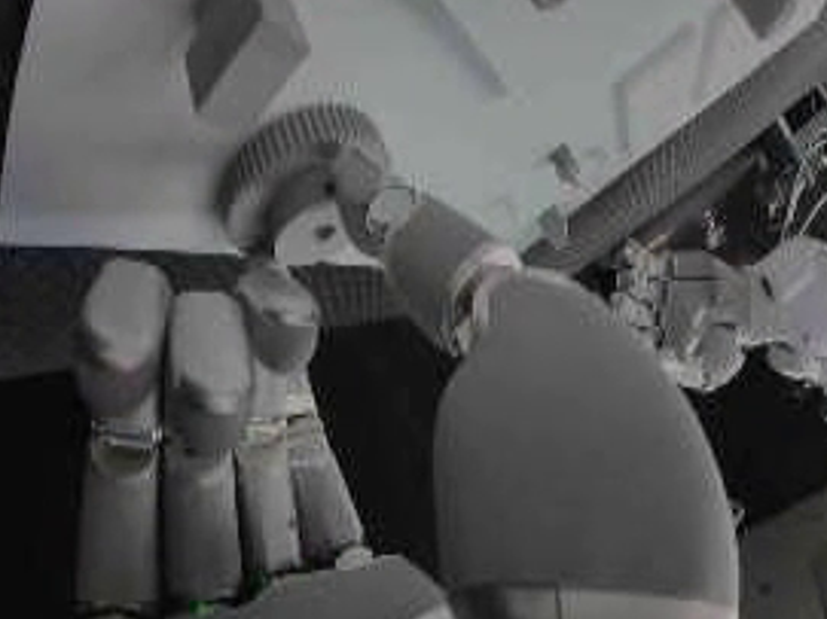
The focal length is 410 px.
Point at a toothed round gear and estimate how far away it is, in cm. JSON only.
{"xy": [300, 144], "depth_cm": 11.7}
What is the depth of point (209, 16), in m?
0.068
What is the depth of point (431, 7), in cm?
10.2
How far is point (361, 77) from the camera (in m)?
0.116
